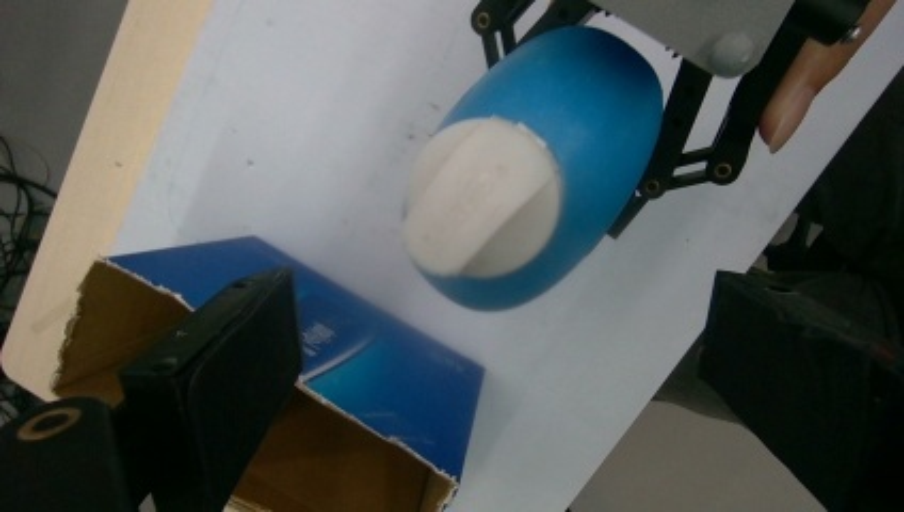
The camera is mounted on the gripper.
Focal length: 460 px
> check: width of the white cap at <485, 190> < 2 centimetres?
No.
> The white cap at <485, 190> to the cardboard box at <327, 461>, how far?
I'd say 32.7 centimetres.
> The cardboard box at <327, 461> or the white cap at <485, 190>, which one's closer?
It looks like the white cap is nearer.
